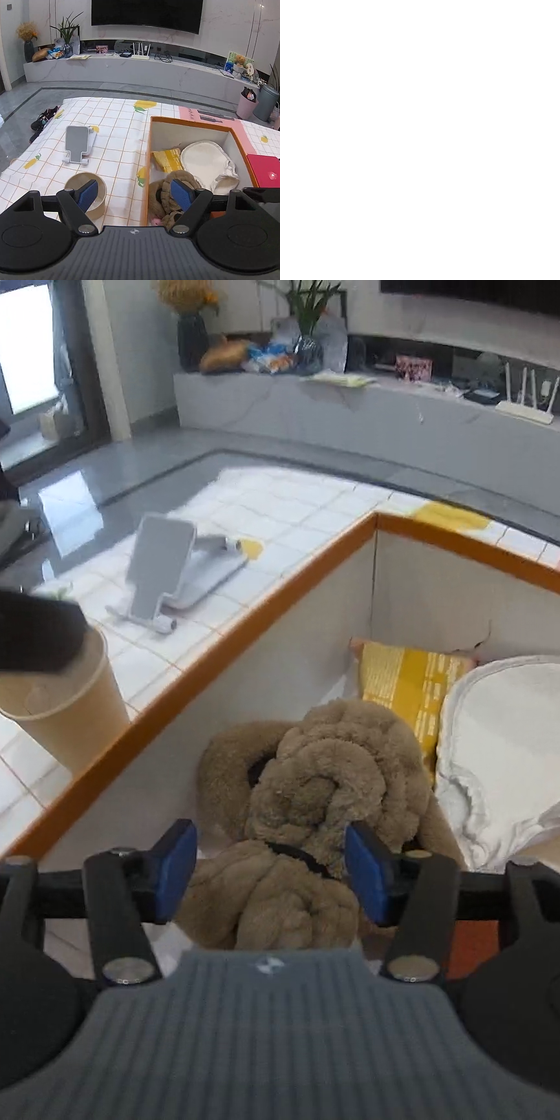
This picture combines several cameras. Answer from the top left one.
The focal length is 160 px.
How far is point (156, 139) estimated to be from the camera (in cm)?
40.2

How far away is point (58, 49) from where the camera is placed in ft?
5.375

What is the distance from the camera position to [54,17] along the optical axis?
55.64 inches

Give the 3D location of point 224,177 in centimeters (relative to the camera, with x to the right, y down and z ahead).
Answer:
(18.1, 7.9, 30.3)

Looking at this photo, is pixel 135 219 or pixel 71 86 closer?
pixel 135 219

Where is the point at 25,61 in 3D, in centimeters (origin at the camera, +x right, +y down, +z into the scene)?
(-173.1, -122.6, 176.7)

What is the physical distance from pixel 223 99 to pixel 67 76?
1.905 m

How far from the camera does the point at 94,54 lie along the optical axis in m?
1.676

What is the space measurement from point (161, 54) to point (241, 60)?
39.55 inches

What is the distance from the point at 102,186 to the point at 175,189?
171mm

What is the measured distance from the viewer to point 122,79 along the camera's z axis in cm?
171.7

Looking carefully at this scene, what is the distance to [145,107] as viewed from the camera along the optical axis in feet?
1.965

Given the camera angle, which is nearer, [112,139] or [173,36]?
[112,139]

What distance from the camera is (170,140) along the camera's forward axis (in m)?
0.400

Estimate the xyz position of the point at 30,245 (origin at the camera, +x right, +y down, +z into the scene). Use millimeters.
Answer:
(-42, 41, 41)

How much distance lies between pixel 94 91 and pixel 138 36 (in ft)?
2.735

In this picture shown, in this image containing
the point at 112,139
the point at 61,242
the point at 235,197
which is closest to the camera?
the point at 61,242

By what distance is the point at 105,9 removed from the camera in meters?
1.301

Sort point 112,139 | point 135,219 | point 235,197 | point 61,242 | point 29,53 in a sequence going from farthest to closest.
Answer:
point 29,53, point 112,139, point 135,219, point 235,197, point 61,242

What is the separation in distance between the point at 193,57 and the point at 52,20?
1.879 m

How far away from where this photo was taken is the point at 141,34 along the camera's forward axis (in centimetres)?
156.2

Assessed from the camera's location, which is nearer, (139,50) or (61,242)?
(61,242)

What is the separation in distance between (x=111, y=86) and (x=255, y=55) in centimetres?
187.6
